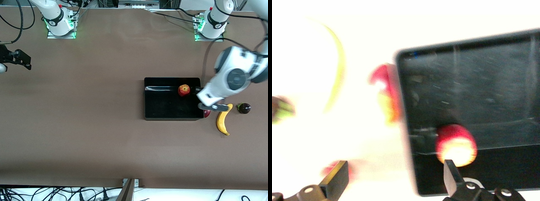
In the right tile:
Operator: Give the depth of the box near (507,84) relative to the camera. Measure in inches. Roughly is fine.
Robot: It's about 12 in away.
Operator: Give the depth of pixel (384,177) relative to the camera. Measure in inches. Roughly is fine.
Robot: It's about 15 in away.
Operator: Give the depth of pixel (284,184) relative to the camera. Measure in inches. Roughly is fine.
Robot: It's about 17 in away.
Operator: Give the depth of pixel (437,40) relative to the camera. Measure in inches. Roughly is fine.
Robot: It's about 11 in away.
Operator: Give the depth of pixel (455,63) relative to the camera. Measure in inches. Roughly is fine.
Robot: It's about 12 in away.
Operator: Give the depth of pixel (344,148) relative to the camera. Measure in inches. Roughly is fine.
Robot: It's about 15 in away.
